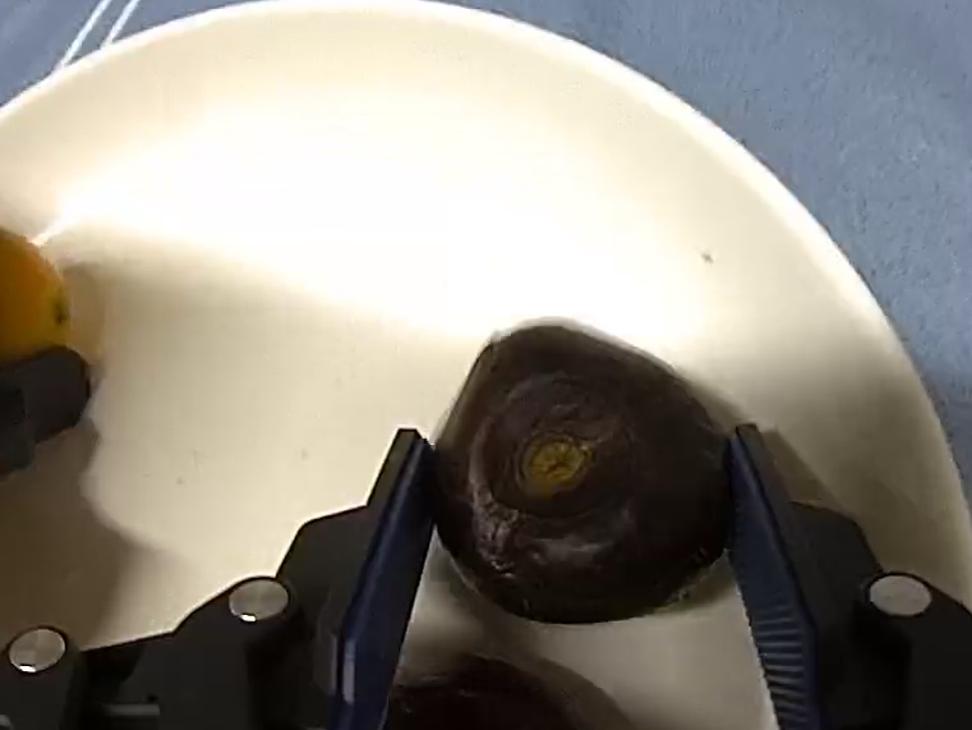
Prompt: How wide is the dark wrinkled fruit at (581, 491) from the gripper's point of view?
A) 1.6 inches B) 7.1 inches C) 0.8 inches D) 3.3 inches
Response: A

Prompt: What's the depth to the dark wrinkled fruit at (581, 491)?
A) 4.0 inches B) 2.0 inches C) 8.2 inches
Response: A

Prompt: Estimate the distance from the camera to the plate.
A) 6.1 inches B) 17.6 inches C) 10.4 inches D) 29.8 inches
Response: A

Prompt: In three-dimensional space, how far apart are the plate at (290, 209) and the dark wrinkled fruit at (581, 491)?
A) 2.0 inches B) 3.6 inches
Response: B

